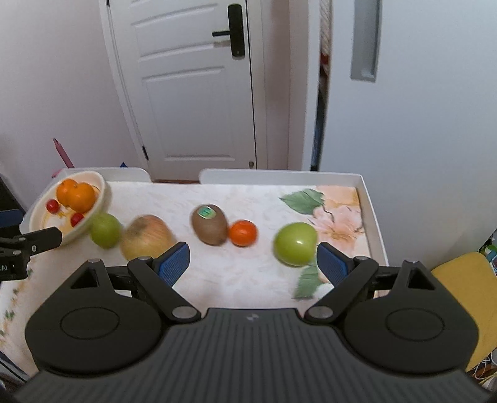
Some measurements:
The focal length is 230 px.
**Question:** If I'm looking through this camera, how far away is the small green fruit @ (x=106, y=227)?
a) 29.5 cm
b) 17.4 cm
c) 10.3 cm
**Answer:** a

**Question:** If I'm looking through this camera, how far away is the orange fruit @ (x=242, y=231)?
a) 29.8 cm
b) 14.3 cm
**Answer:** a

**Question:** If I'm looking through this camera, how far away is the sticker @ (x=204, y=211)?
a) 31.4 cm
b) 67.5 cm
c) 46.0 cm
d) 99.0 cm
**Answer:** a

